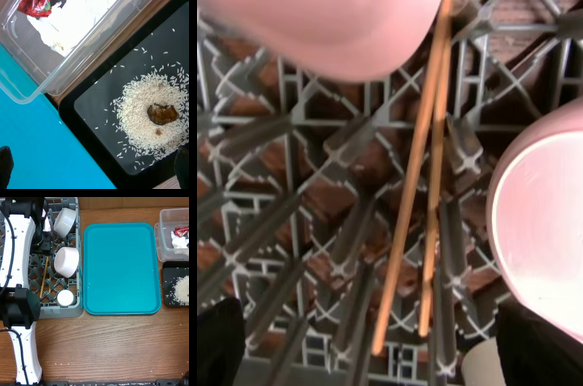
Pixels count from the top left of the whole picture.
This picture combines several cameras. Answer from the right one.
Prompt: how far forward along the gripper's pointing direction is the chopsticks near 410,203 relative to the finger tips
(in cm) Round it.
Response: about 11 cm

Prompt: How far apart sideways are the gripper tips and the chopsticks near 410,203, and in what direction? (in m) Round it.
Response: right by 0.02 m

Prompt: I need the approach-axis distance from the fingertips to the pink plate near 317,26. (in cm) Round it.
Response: about 3 cm

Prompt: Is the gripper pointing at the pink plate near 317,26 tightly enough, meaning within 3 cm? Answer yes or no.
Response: no

